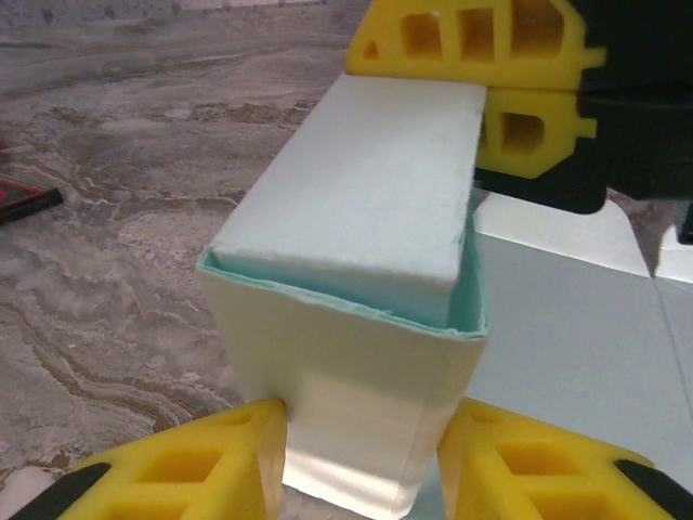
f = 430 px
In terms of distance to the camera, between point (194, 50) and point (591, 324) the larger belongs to point (194, 50).
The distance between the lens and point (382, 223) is 0.061m.
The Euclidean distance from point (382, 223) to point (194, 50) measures 0.371m.
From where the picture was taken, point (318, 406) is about 0.082m away.
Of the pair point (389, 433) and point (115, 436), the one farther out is point (115, 436).
